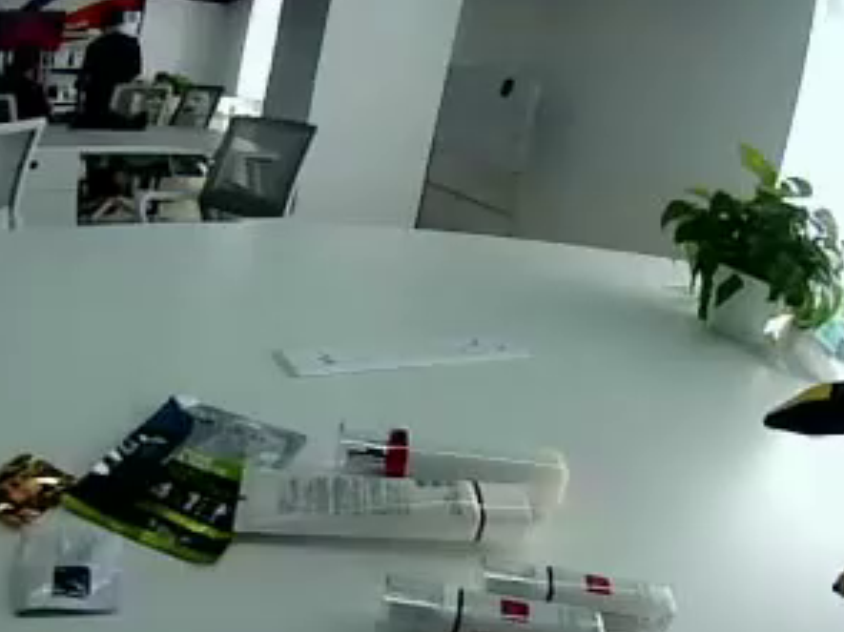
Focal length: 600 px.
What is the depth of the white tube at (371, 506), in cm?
38.4
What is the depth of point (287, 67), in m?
2.735
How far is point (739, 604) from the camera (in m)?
0.362
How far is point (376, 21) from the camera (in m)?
2.493
